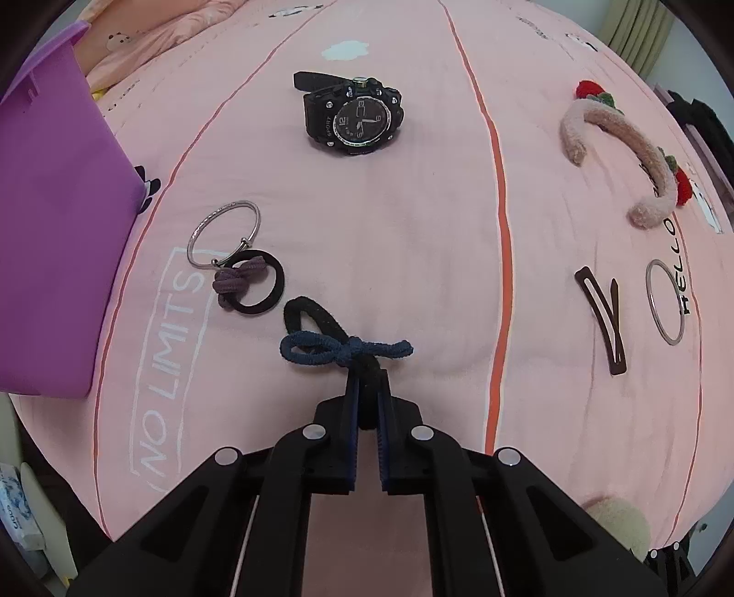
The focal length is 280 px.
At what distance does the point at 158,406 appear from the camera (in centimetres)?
12.3

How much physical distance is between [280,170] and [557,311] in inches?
7.65

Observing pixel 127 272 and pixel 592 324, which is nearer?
pixel 592 324

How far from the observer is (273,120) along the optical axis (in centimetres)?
18.8

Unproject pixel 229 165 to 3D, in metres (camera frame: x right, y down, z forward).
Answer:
(-0.104, -0.107, 0.174)

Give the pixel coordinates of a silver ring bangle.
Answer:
[664,307]

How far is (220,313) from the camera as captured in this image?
0.140m

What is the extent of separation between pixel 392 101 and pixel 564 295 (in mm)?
159

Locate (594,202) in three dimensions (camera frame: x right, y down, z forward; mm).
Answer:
(176, -81, 153)

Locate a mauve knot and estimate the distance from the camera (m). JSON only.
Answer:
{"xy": [229, 281], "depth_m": 0.135}

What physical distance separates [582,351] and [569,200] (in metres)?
0.108

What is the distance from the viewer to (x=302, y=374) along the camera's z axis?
0.129 meters

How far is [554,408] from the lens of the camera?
0.386 feet

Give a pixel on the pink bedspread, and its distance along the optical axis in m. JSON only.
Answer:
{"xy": [436, 229], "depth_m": 0.149}

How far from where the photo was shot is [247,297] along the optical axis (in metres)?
0.142

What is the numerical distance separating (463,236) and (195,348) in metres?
0.162

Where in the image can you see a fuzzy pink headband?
(643, 148)

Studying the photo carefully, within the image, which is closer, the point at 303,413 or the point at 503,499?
the point at 503,499

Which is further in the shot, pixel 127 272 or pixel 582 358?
pixel 127 272

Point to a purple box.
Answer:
(50,220)

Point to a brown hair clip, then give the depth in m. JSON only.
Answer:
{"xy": [601, 312], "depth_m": 0.131}

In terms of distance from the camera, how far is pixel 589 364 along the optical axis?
0.123 m

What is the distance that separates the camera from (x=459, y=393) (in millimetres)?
123
